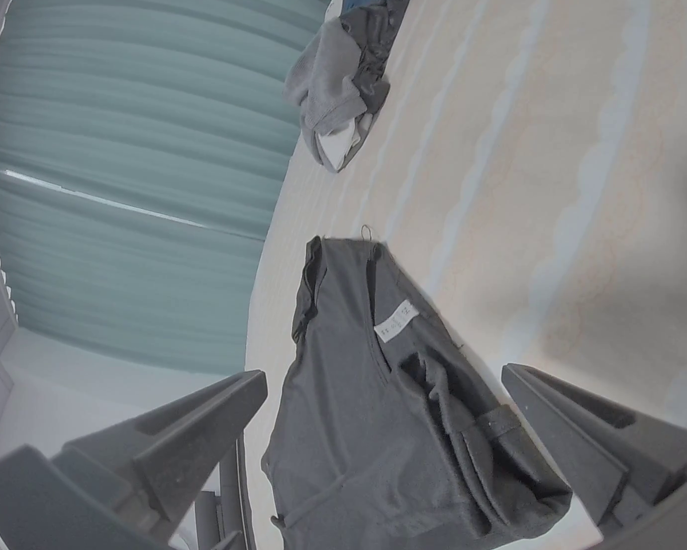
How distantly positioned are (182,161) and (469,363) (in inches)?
72.72

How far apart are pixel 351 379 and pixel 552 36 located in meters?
0.321

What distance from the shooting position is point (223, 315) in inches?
88.38

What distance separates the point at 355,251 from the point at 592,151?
21.8 cm

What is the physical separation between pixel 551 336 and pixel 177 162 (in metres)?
1.892

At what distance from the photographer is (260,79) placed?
125.0 centimetres

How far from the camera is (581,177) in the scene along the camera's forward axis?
8.2cm

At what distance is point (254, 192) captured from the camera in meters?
1.659

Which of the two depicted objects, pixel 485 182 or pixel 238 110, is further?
pixel 238 110

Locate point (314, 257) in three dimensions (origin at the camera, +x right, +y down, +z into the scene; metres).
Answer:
(-0.046, -0.027, 0.400)

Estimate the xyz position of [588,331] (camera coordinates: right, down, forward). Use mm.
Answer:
(98, 26, 77)

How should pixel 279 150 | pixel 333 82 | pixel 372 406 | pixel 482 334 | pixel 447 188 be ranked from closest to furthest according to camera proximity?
pixel 482 334 < pixel 447 188 < pixel 372 406 < pixel 333 82 < pixel 279 150

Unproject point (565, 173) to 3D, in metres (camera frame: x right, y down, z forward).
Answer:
(0.106, -0.046, 0.089)

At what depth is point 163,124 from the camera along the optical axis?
1248 millimetres

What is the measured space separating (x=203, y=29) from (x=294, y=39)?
543 mm

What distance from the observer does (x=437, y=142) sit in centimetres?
18.7

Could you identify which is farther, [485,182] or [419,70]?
[419,70]

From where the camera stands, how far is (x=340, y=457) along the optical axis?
9.48 inches

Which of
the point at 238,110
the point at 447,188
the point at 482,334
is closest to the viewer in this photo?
the point at 482,334

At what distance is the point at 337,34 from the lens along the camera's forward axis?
0.965 feet

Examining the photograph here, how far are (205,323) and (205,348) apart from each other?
0.356m

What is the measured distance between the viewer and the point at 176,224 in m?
1.658
